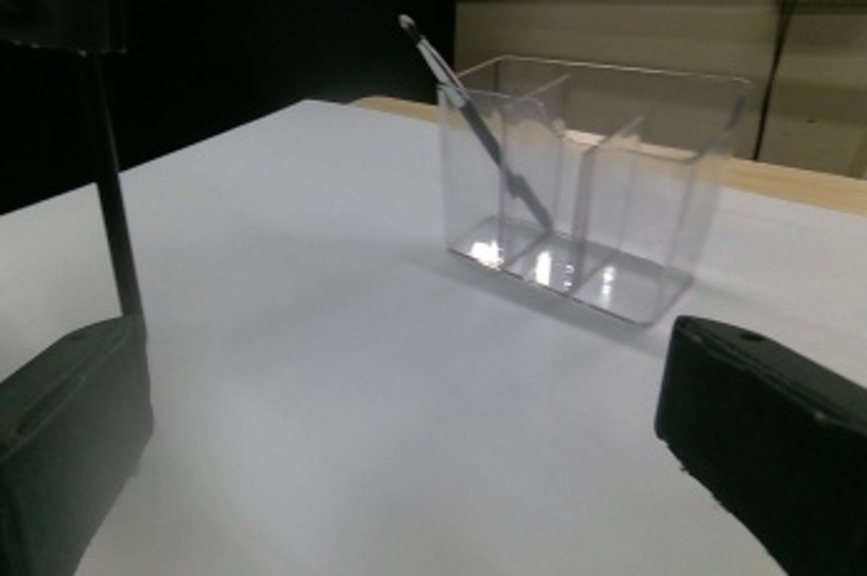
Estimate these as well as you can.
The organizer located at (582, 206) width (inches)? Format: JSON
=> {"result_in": 5.0}
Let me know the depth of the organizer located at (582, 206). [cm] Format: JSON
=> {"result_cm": 24.9}
